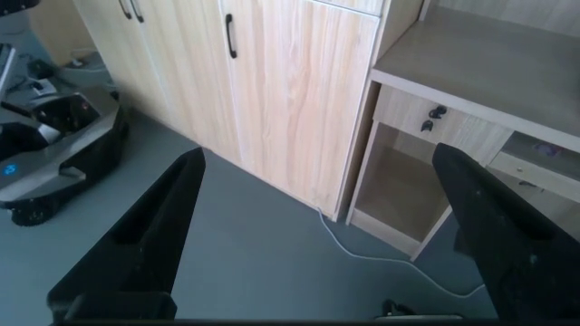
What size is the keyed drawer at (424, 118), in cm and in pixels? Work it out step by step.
True size ≈ 27.3 cm
Edges: (378, 100), (499, 148)
Size in pixels = √((499 - 378)² + (148 - 100)²) = 130 px
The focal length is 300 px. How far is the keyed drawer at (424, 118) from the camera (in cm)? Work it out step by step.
Distance = focal length · true size / size in pixels = 300 · 27.3 / 130 = 63.0 cm
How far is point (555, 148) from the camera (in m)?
0.628
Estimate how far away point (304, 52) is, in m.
0.722
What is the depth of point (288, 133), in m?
0.933
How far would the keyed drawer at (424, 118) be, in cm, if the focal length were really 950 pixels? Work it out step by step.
Distance = focal length · true size / size in pixels = 950 · 27.3 / 130 = 199.5 cm
